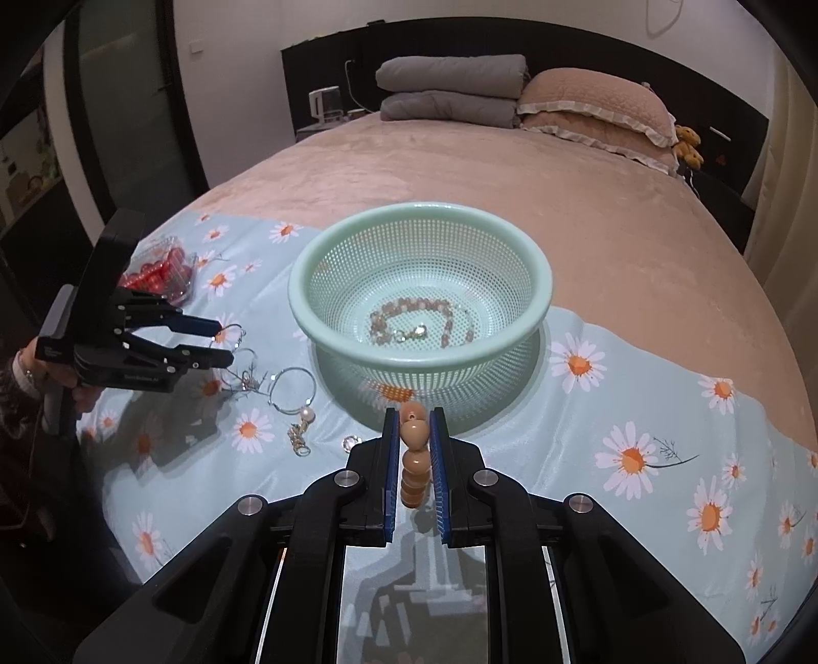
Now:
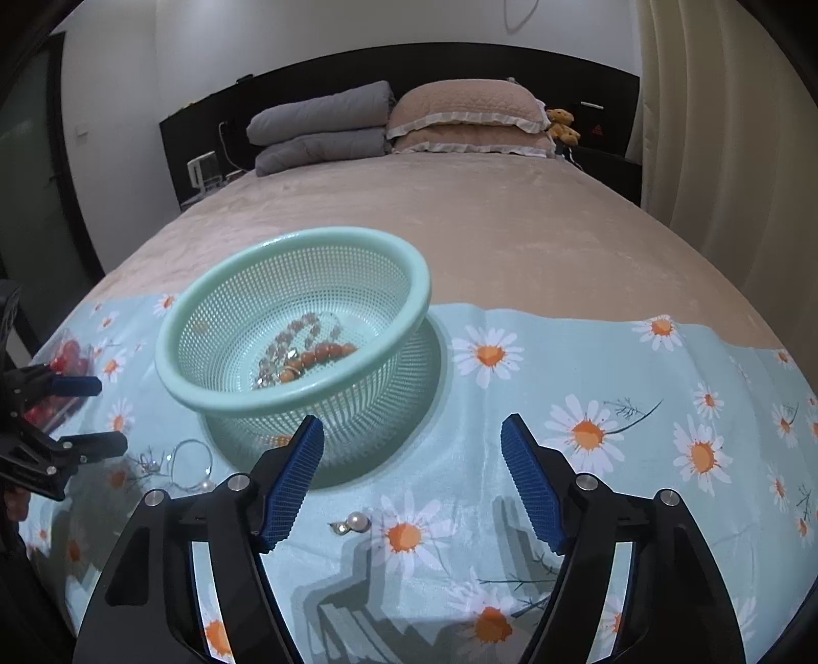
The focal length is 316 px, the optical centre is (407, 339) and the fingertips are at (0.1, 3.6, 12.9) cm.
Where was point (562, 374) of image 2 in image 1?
[631, 402]
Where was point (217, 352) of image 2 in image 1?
[336, 291]
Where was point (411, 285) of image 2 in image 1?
[535, 290]
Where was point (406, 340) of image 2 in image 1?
[520, 340]
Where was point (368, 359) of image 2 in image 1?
[486, 351]
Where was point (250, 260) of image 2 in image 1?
[386, 218]
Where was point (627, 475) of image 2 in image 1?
[648, 506]
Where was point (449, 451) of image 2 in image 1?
[524, 437]
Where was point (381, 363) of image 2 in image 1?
[495, 356]
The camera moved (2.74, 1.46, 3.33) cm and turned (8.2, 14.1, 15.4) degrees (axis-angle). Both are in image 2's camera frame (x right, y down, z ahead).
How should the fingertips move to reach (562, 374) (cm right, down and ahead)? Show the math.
In image 1: (631, 402)
Lens distortion: too large to triangulate
Depth by eye ≈ 21.5 cm
Right of the camera ≈ 11.6 cm
Down from the camera ≈ 2.6 cm
Offset = (right, down, depth) - fingertips = (11.6, 2.6, 21.5) - (0.1, 3.6, 12.9) = (11.5, -1.0, 8.6) cm
Between the fingers? no
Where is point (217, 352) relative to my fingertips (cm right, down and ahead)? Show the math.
In image 1: (336, 291)
Lens distortion: too large to triangulate
Depth by eye ≈ 24.4 cm
Right of the camera ≈ -16.9 cm
Down from the camera ≈ 1.1 cm
Offset = (right, down, depth) - fingertips = (-16.9, 1.1, 24.4) - (0.1, 3.6, 12.9) = (-17.0, -2.5, 11.5) cm
Between the fingers? no
